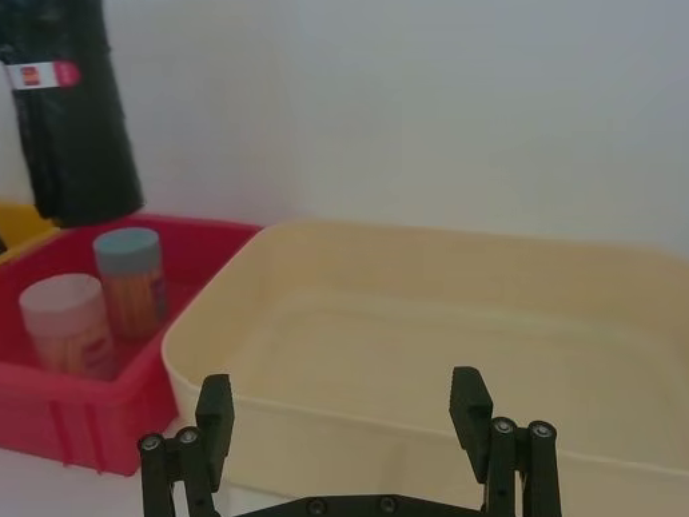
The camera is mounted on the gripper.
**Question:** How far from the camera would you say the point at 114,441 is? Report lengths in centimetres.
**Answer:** 29.4 cm

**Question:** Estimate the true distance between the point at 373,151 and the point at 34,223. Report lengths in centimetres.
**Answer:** 34.5 cm

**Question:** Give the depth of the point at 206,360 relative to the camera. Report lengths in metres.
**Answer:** 0.356 m

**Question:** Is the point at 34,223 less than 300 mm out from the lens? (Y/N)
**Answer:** N

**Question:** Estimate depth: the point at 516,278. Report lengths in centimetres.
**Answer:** 45.5 cm

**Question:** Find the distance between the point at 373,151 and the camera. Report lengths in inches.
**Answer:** 18.3 in

